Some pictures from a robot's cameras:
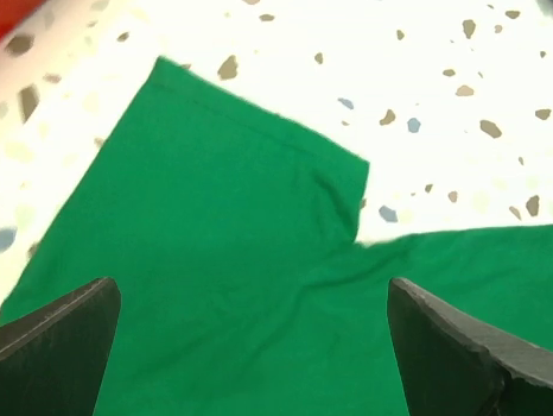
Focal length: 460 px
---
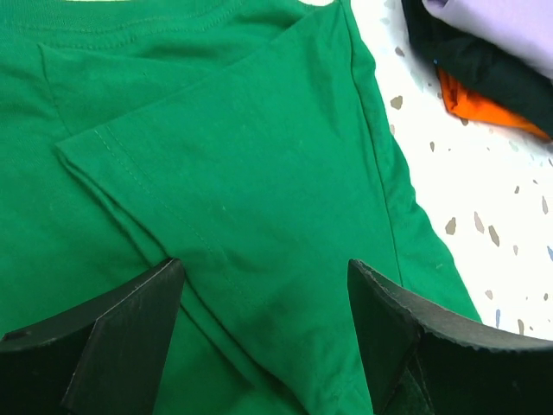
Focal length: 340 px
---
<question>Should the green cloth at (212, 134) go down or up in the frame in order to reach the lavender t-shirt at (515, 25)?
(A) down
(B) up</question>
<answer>(B)</answer>
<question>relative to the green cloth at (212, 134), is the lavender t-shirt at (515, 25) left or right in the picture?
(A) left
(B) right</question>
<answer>(B)</answer>
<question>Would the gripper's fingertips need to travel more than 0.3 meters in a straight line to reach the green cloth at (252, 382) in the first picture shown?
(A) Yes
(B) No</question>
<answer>(B)</answer>
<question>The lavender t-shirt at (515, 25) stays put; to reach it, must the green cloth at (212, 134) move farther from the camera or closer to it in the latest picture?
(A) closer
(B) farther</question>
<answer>(B)</answer>
